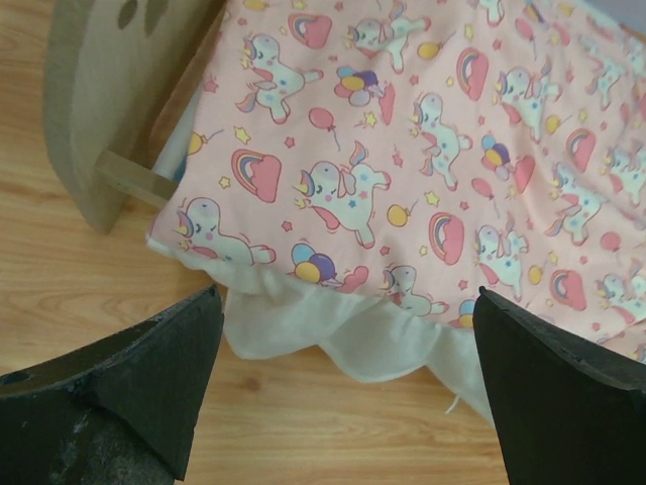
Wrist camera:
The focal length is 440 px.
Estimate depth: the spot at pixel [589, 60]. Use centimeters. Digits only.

33.5

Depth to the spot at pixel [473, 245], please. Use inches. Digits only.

11.2

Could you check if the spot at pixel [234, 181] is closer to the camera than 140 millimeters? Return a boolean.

False

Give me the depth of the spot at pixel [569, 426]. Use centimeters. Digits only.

8.2

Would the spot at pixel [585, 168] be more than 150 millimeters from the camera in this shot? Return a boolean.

True

